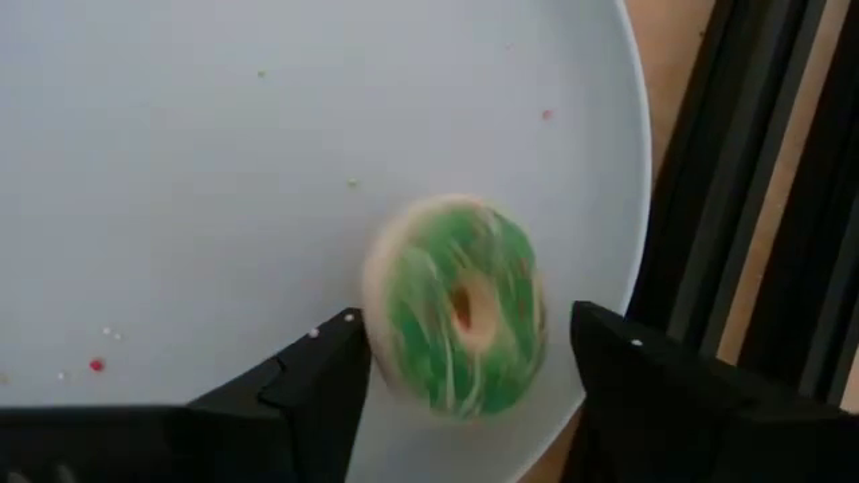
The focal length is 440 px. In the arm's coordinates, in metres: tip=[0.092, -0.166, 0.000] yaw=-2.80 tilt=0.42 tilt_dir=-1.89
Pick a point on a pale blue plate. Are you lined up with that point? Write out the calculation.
Pale blue plate: at (203, 161)
Spot straight below the gripper: (474, 319)
Gap right in the picture ≈ -0.062 m
Gap up in the picture ≈ 0.036 m
Picture right, in the arm's axes = (cos(yaw), sin(yaw)) = (cos(-2.80), sin(-2.80)) = (-0.942, -0.335)
Picture up, in the arm's axes = (-sin(yaw), cos(yaw)) = (0.335, -0.942)
Move = gap right × picture right + gap up × picture up = -0.062 × (-0.942, -0.335) + 0.036 × (0.335, -0.942) = (0.070, -0.013) m
New position = tip + move = (0.092, -0.166) + (0.070, -0.013) = (0.162, -0.179) m
Distance to move = √(0.070² + (-0.013)²) = 0.071 m
Lined up (within 0.02 m)? 0.071 ≥ 0.02, so no
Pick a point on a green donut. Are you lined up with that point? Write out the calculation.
Green donut: at (457, 307)
Spot straight below the gripper: (474, 319)
Gap right in the picture ≈ -0.011 m
Gap up in the picture ≈ 0.006 m
Picture right, in the arm's axes = (cos(yaw), sin(yaw)) = (cos(-2.80), sin(-2.80)) = (-0.942, -0.335)
Picture up, in the arm's axes = (-sin(yaw), cos(yaw)) = (0.335, -0.942)
Move = gap right × picture right + gap up × picture up = -0.011 × (-0.942, -0.335) + 0.006 × (0.335, -0.942) = (0.012, -0.002) m
New position = tip + move = (0.092, -0.166) + (0.012, -0.002) = (0.104, -0.168) m
Distance to move = √(0.012² + (-0.002)²) = 0.012 m
Lined up (within 0.02 m)? 0.012 < 0.02, so yes
